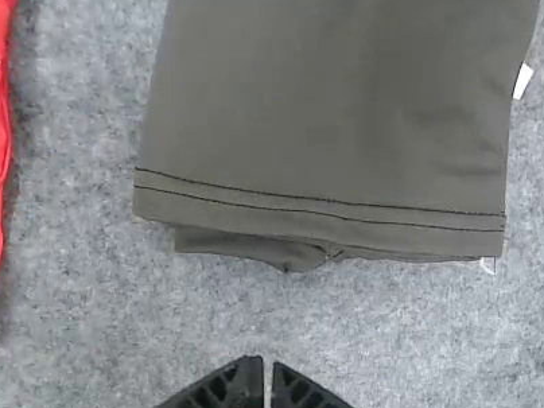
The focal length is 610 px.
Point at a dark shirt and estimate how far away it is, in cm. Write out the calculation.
Pixel: (333, 101)
Endpoints: (147, 112), (509, 112)
Apparent size = 509 - 147 = 362 px
True size ≈ 14.8 cm
Depth = focal length · true size / apparent size = 610 · 14.8 / 362 = 24.9 cm
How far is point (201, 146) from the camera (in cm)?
24.3
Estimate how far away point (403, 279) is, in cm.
29.5
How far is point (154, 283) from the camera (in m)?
0.27
